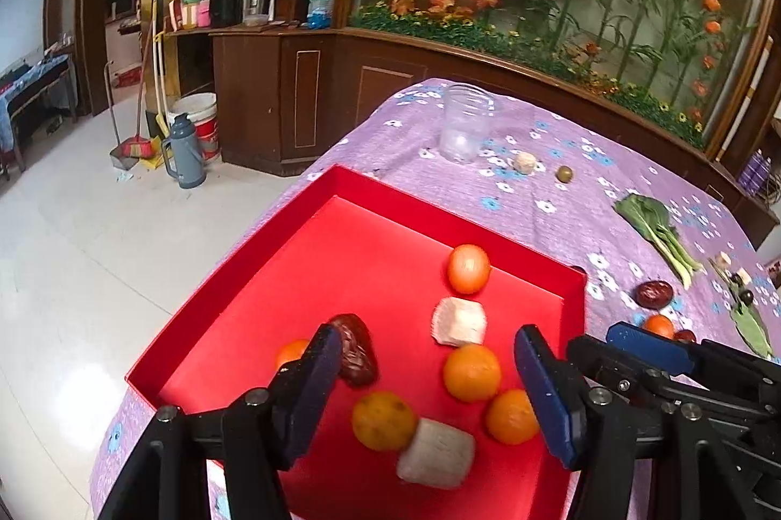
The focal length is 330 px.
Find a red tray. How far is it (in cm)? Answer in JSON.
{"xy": [353, 243], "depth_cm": 25.6}
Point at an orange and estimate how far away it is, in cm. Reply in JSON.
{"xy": [470, 372], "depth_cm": 17.5}
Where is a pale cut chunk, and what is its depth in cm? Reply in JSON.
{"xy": [440, 454], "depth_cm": 13.4}
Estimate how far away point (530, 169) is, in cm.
42.4
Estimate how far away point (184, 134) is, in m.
1.153
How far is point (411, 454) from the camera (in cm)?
13.3
